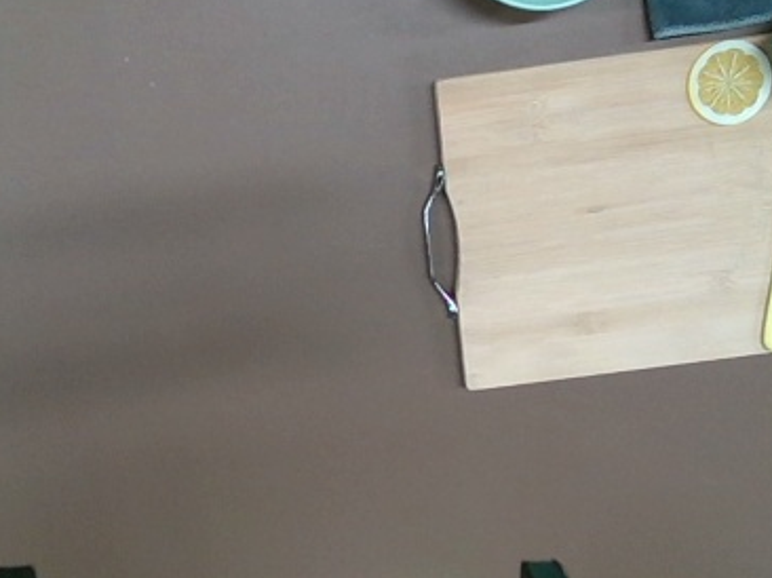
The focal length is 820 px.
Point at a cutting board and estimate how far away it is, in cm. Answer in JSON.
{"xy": [614, 214], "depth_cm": 59.9}
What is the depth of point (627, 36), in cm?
57.4
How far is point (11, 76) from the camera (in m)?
0.577
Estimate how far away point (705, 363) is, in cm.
63.5
